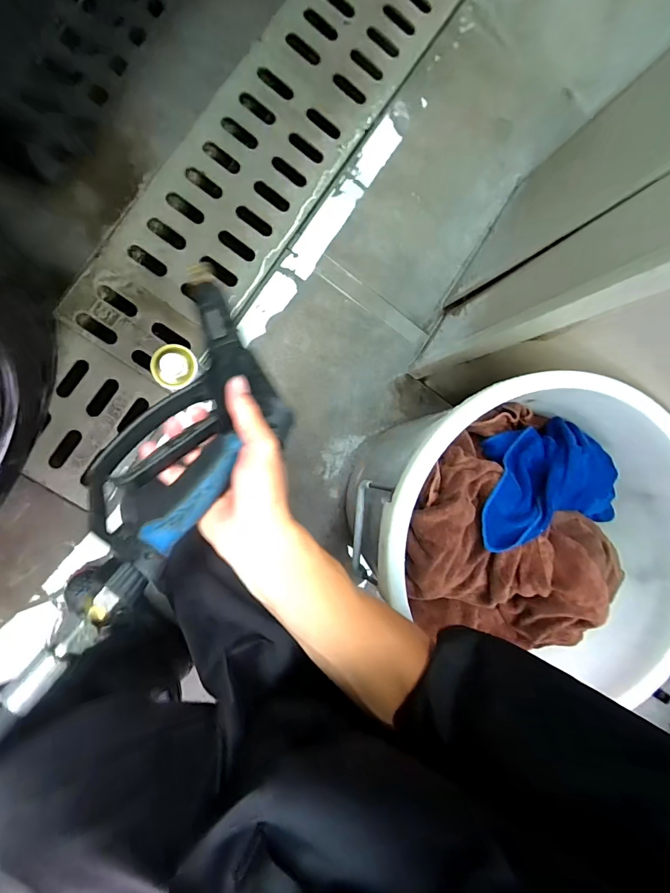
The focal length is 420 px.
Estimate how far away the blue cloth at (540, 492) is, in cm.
52.7
